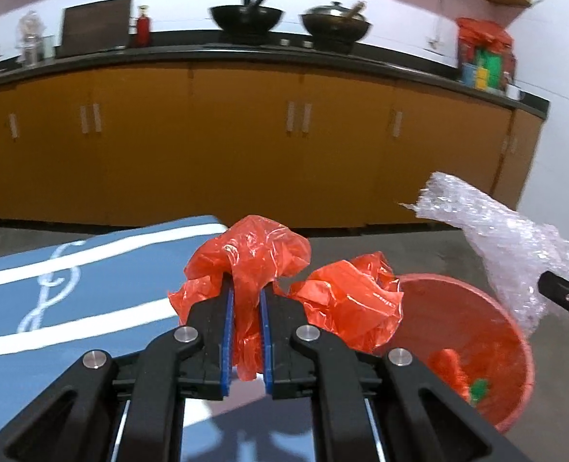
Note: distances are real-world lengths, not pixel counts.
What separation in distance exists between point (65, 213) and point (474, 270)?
189.3cm

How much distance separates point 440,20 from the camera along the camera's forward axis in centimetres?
130.4

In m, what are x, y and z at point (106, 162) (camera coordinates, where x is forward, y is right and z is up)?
(0.962, -0.670, 0.250)

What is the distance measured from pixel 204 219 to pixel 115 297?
210 mm

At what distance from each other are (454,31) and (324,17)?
1.072 metres

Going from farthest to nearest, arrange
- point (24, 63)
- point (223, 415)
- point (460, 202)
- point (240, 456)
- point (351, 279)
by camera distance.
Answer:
point (24, 63)
point (223, 415)
point (240, 456)
point (460, 202)
point (351, 279)

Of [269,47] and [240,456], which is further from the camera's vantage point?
[269,47]

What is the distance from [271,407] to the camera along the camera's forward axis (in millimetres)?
240

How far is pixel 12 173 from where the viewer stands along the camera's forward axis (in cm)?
88.2

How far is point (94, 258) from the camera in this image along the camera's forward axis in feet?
1.183

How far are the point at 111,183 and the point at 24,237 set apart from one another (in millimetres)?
614

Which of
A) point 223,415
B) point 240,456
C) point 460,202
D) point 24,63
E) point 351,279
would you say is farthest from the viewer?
point 24,63

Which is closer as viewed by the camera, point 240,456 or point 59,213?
point 240,456

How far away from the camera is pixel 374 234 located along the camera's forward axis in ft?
4.606

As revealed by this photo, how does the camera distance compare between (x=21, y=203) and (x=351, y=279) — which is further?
(x=21, y=203)

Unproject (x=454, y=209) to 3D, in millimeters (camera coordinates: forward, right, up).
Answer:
(170, 110, 11)

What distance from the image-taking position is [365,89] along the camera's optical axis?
3.214ft

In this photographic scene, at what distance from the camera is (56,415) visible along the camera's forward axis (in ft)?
0.137

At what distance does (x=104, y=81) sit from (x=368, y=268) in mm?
1063

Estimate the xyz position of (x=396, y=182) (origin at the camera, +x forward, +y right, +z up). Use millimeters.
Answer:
(1230, 495, 199)

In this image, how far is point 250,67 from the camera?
0.877m

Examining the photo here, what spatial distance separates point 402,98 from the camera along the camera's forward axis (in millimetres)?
1016

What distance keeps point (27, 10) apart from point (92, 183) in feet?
4.139
